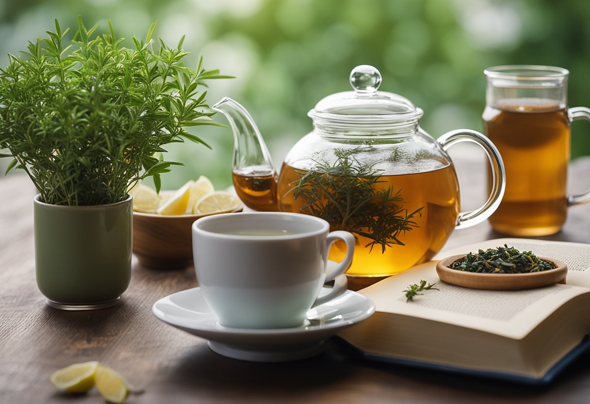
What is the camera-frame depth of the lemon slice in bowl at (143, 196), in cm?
99.5
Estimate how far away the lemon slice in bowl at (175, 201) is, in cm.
97.8
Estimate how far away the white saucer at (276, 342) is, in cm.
78.6
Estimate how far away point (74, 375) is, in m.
0.752
